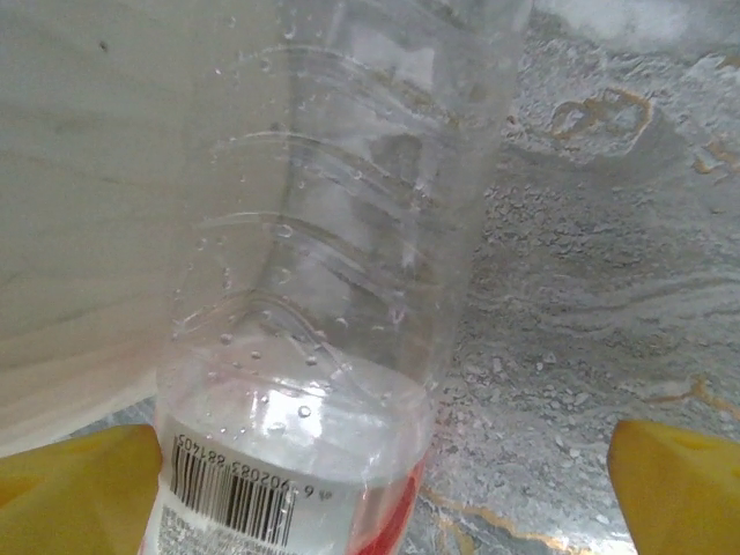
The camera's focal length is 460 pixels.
Vertically, in the tool's frame, how far is it from the tool tip's line to the bottle located at <348, 116>?
(A) down by 57 millimetres
(B) up by 57 millimetres

(B)

140 millimetres forward along the gripper axis — would that still leave it short of the bottle located at <348, 116>?
(A) Yes
(B) No

(B)

How far should the hand move laterally to line up with the bottle located at <348, 116> in millimetres?

Left by 10 millimetres

